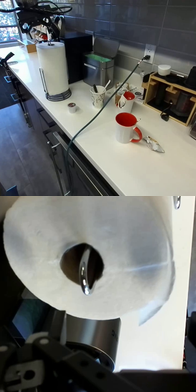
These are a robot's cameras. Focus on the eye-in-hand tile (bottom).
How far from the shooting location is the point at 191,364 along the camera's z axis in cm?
259.4

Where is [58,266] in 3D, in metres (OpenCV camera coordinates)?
(-0.035, -0.025, 0.204)

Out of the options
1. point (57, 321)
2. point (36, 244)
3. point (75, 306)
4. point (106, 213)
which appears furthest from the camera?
point (75, 306)

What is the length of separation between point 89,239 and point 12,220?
0.06 meters

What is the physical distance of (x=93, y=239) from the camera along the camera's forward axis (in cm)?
17.7

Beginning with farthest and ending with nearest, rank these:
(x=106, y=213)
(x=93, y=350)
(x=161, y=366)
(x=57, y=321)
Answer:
(x=161, y=366) → (x=93, y=350) → (x=106, y=213) → (x=57, y=321)

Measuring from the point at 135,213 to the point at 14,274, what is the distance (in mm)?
267

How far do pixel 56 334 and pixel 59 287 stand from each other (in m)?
0.10

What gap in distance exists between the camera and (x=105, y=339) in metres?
0.37

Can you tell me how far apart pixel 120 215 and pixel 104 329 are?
0.816 ft

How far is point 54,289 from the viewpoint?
8.87 inches

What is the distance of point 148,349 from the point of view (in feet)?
2.29

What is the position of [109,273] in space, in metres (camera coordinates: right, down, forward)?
(0.009, -0.018, 0.198)

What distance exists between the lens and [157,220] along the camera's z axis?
0.512ft

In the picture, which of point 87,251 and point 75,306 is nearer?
point 87,251

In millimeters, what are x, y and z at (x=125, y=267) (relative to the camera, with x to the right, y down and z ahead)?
(22, -21, 190)

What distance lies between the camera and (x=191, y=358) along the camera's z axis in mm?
2515

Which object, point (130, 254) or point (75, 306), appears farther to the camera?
point (75, 306)

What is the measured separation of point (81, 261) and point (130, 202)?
2.08 inches

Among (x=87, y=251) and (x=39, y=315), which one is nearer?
(x=87, y=251)

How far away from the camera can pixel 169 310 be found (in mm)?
581

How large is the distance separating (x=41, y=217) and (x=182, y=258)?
1.414 ft

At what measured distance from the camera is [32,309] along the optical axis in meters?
0.35
